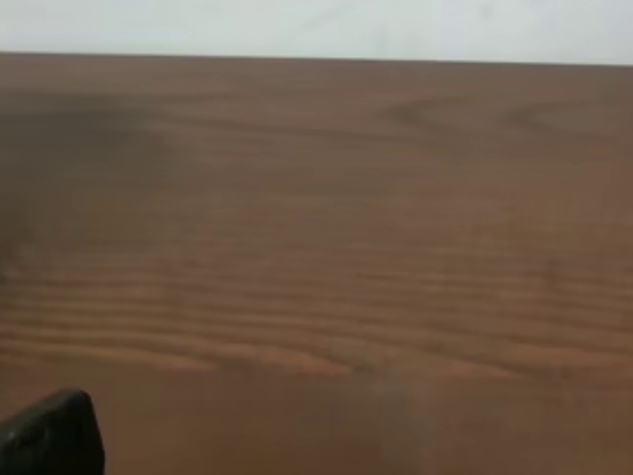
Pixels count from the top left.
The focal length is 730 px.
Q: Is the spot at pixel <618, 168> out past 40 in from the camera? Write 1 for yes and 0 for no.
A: 0
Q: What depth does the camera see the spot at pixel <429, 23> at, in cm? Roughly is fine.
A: Approximately 58 cm
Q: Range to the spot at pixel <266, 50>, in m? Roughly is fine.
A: Approximately 0.62 m
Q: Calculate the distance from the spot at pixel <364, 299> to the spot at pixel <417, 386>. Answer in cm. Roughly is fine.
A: Approximately 6 cm
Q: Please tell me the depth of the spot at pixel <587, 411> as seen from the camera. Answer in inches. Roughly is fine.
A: Approximately 12 in
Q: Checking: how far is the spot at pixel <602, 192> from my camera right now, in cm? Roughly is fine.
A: Approximately 42 cm
